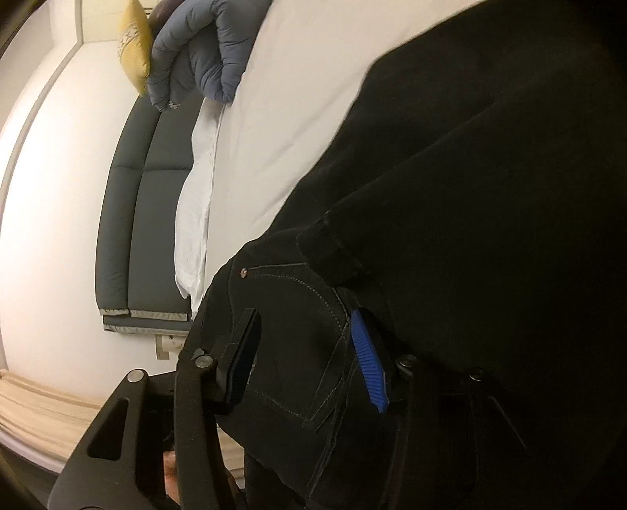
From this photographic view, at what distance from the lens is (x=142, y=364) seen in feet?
3.97

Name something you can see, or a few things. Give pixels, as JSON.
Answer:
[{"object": "pants", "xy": [290, 345]}, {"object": "white sheet", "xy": [282, 118]}, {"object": "grey padded headboard", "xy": [145, 220]}]

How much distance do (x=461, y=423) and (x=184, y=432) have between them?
8.1 centimetres

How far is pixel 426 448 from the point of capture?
4.1cm

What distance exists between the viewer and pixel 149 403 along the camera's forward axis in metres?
0.06

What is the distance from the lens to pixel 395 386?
0.07 meters

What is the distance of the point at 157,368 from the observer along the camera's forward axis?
127.4 cm

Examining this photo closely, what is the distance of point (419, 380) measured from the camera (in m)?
0.07

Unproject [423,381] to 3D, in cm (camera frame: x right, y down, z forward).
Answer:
(3.6, 4.0, 6.8)

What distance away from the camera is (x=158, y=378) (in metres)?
0.07

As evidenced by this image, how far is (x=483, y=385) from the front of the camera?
62mm

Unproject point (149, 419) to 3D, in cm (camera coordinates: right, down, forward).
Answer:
(-5.1, 5.0, 5.1)
